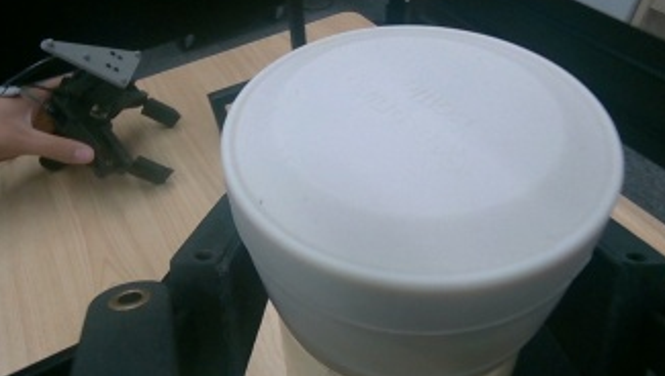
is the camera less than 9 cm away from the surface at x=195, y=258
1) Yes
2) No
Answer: 1)
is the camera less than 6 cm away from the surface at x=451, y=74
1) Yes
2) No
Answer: 2)
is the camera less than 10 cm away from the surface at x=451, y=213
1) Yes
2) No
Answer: 1)
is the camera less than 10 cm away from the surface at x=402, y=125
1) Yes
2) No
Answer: 1)
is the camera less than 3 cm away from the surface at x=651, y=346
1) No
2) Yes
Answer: 1)
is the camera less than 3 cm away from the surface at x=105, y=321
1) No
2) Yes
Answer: 1)
